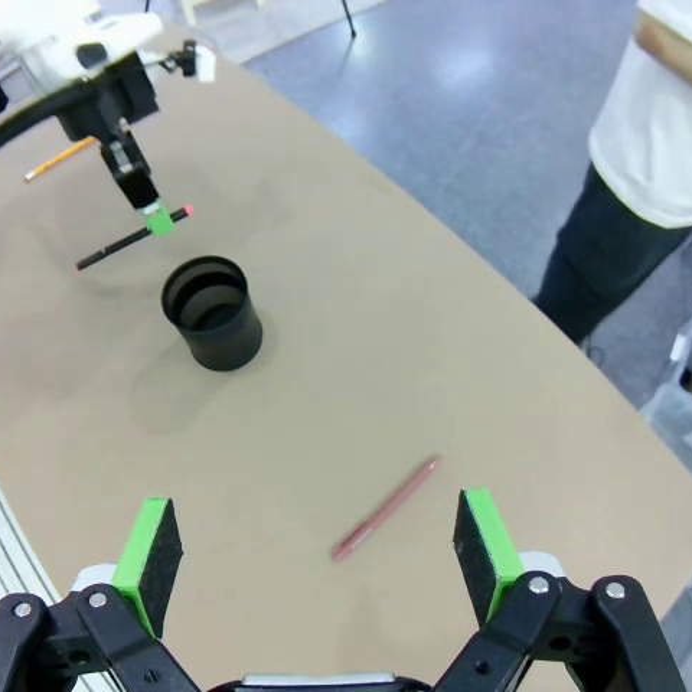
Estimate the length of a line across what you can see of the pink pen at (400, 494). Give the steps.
True span ≈ 14.0 cm
Opposite edges: (333, 558), (439, 458)
Span in the image = sqrt((439 - 333)^2 + (558 - 458)^2) = 146 px
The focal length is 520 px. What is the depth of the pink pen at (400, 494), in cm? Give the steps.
Depth = focal length * true span / span in the image = 520 * 14.0 / 146 = 49.9 cm
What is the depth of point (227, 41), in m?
2.199
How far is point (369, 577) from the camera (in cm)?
46.2
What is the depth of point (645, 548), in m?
0.445
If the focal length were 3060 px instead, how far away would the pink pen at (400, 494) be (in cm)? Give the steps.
Depth = focal length * true span / span in the image = 3060 * 14.0 / 146 = 293.4 cm
